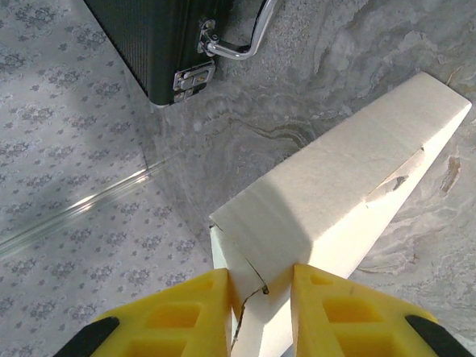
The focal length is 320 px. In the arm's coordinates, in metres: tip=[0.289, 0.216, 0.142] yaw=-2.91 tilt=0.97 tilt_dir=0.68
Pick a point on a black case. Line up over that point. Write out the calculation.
Black case: at (151, 12)
Going straight down, the gripper lands at: (342, 221)
Error right in the picture ≈ -0.193 m
Error up in the picture ≈ 0.010 m
Picture right, in the arm's axes = (cos(yaw), sin(yaw)) = (cos(-2.91), sin(-2.91)) = (-0.973, -0.230)
Picture up, in the arm's axes = (-sin(yaw), cos(yaw)) = (0.230, -0.973)
Move = error right × picture right + error up × picture up = -0.193 × (-0.973, -0.230) + 0.010 × (0.230, -0.973) = (0.190, 0.035) m
Goal = tip + move = (0.289, 0.216) + (0.190, 0.035) = (0.479, 0.251) m
Distance to move = √(0.190² + 0.035²) = 0.193 m
Lined up to begin with (within 0.02 m)? 0.193 ≥ 0.02, so no
